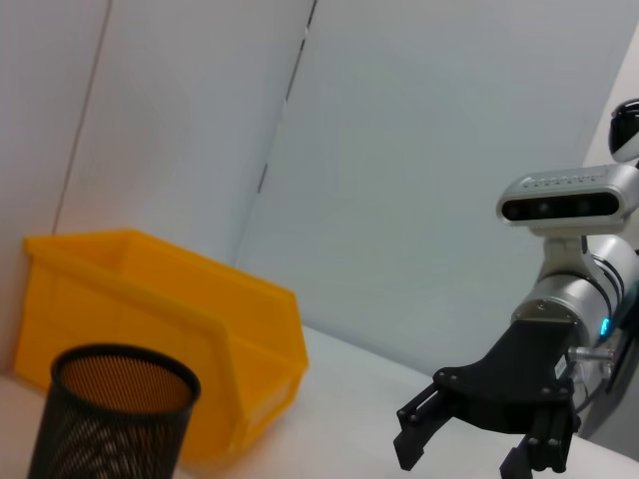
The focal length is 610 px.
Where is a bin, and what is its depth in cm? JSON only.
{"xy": [160, 329], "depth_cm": 45.3}
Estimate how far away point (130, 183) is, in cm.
59.1
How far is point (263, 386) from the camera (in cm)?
55.7
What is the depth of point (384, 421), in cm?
65.0
